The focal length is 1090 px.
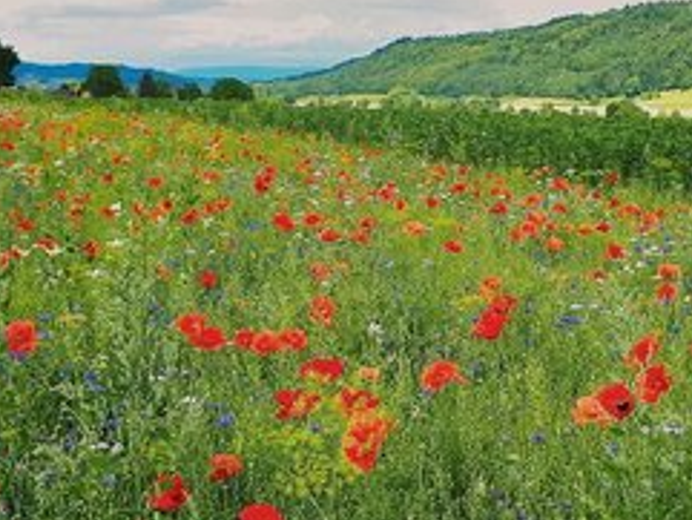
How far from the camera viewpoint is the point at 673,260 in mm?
8503

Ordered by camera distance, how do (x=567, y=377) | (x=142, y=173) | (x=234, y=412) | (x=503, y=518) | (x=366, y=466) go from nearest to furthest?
(x=366, y=466) → (x=503, y=518) → (x=234, y=412) → (x=567, y=377) → (x=142, y=173)

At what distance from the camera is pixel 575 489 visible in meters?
3.83

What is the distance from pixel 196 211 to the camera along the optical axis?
26.9 feet

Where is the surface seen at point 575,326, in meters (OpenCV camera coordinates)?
(1.32, 0.38, 6.17)

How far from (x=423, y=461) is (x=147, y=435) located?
1.07 metres

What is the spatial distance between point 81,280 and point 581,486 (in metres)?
3.73

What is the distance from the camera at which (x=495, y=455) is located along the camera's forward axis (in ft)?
14.5

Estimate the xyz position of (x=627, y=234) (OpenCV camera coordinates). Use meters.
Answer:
(2.66, -0.24, 10.14)

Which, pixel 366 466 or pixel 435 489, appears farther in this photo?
pixel 435 489

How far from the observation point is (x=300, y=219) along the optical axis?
9.77 m

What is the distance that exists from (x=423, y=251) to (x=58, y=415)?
4107 millimetres

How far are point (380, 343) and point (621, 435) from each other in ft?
7.59

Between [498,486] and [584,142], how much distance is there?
757 inches

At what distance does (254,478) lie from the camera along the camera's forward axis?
4.22m

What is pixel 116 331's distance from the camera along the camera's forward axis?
12.3 feet

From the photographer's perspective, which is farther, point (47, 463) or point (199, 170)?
point (199, 170)

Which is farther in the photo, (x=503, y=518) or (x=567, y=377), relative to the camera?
(x=567, y=377)

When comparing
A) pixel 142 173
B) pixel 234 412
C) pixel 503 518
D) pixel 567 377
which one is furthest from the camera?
pixel 142 173

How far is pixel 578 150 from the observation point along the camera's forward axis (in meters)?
22.4

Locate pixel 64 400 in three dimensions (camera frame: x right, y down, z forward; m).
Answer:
(-1.26, 0.63, 4.96)

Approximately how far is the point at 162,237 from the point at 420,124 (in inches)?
920

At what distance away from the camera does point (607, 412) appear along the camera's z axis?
127 inches
